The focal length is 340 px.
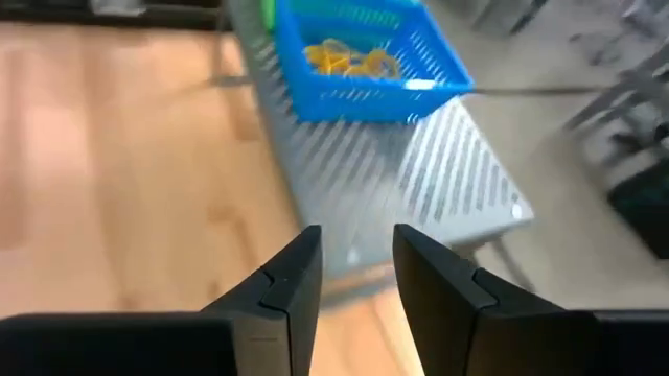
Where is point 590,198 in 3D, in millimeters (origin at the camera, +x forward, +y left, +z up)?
(2142, -1632, -78)

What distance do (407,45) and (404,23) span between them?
0.068ft

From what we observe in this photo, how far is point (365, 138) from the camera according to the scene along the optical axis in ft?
0.940

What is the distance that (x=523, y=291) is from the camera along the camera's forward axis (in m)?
0.065

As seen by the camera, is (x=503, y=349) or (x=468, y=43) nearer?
(x=503, y=349)

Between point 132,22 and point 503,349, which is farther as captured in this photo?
point 132,22

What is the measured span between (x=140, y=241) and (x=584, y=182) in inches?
104.48

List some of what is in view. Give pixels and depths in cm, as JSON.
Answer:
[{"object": "shelf", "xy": [418, 177], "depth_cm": 28.3}]

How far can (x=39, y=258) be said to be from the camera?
0.275m

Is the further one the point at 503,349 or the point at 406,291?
the point at 406,291

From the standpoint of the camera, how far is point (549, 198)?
1.989 m

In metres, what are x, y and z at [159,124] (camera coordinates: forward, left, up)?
(0.383, 0.196, 0.070)

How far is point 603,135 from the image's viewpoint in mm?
2696

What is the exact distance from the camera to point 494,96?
2.447 metres

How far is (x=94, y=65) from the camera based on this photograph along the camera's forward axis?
0.396m

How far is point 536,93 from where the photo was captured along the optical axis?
2.719m

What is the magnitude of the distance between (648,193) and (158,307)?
8.709 feet

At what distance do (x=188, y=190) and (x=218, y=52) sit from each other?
232mm
